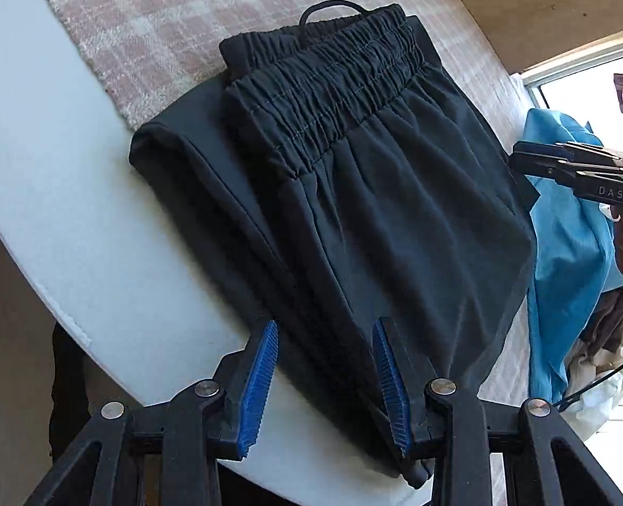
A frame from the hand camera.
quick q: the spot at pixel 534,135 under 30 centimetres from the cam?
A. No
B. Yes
A.
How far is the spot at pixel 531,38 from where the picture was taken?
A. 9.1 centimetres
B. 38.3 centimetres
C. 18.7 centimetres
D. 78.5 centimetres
B.
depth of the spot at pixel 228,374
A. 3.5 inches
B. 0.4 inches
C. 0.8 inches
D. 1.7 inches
A.
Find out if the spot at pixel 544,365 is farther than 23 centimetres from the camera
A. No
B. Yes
B.
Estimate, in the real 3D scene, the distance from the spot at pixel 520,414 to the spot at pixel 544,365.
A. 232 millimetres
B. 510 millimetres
B.
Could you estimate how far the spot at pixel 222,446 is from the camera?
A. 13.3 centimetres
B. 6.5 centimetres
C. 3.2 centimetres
B.
